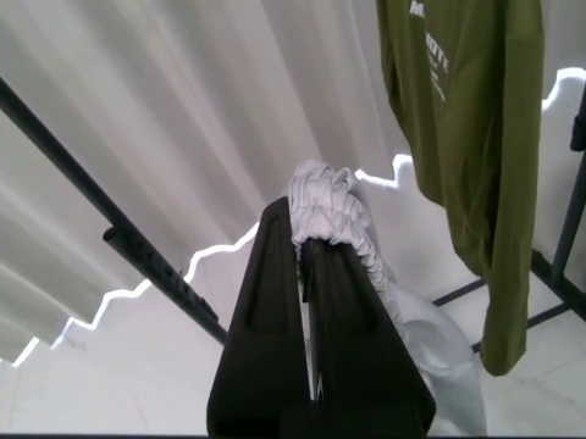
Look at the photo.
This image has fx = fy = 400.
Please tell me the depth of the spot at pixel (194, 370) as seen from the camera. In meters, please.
~1.158 meters

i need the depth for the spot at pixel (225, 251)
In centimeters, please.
~142.4 centimeters

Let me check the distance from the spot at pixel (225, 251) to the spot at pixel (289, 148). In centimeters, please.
~44.5 centimeters

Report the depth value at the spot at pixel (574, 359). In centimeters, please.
~92.7 centimeters

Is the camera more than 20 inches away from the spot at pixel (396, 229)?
Yes

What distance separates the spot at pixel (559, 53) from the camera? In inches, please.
~54.6 inches

